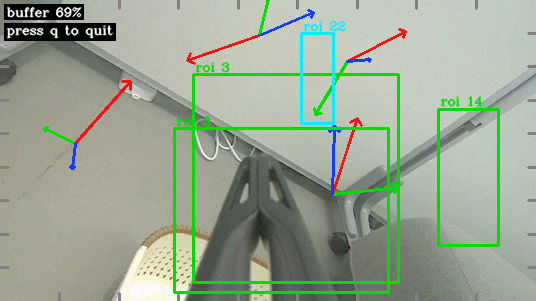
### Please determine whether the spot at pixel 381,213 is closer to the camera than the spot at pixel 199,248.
no

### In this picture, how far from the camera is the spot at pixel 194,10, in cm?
61.3

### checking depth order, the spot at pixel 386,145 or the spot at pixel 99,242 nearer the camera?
spot at pixel 99,242

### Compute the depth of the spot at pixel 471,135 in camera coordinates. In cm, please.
80.1

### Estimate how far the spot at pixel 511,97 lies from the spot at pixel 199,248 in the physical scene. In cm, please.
81.5

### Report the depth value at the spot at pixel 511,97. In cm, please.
71.9

